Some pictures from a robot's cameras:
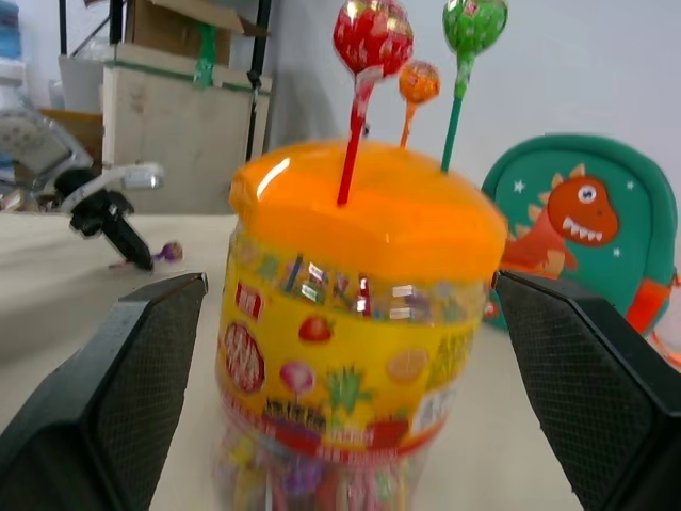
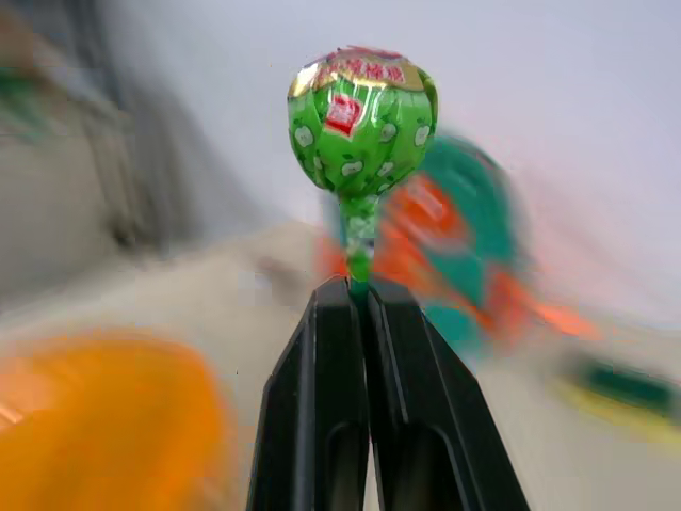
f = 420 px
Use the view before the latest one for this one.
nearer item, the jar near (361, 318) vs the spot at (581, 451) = spot at (581, 451)
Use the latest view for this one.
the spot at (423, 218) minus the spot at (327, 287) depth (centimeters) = 39
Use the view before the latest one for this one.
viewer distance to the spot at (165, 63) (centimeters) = 104
